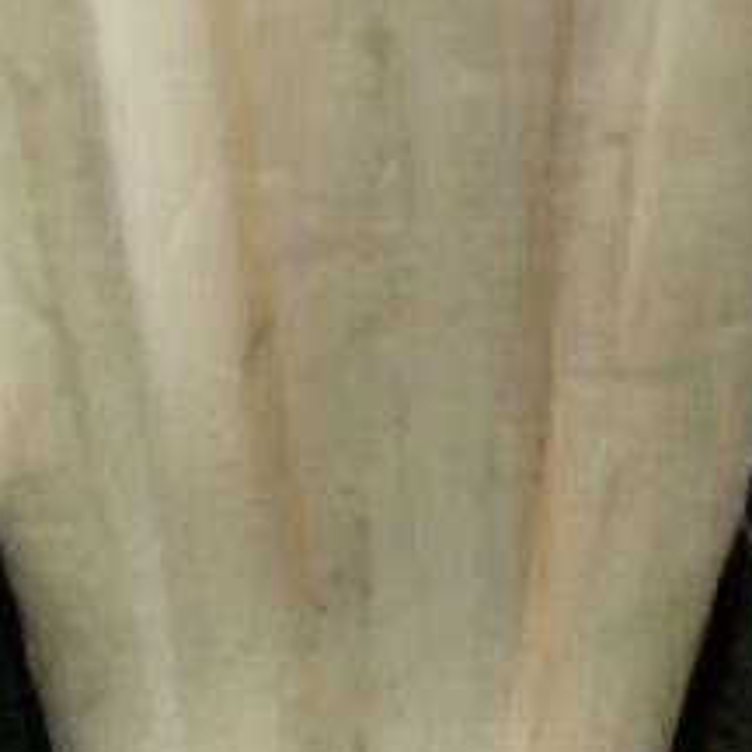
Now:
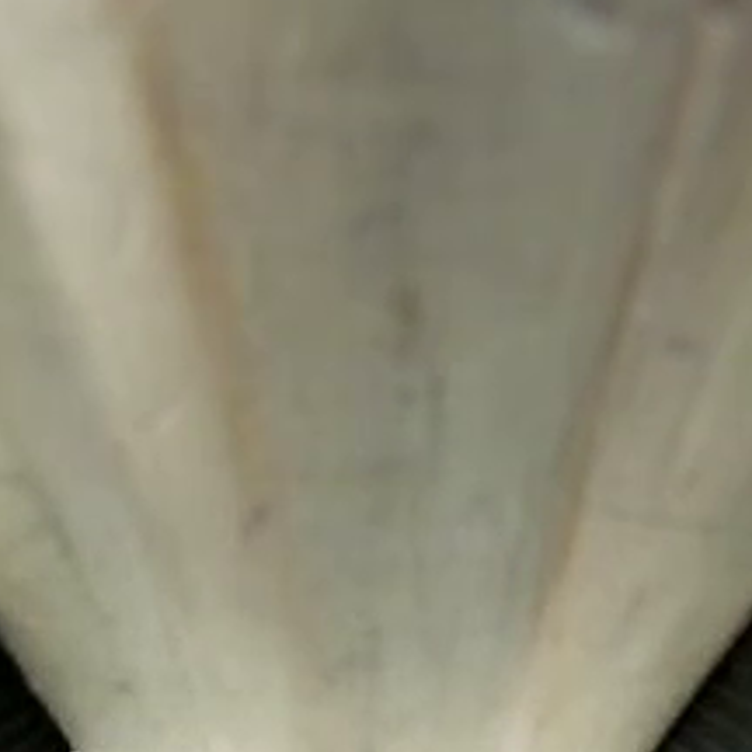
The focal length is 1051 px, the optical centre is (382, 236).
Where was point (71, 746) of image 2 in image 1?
on the gripper
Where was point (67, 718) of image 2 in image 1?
on the gripper
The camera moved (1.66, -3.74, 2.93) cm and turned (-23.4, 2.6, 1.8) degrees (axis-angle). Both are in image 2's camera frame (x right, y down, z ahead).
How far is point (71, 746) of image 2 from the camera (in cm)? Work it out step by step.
Match in image 1: it moves with the camera, so can't triangulate
Estimated depth: about 6.9 cm
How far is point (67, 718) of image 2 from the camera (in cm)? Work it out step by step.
Match in image 1: it moves with the camera, so can't triangulate
Estimated depth: about 6.6 cm
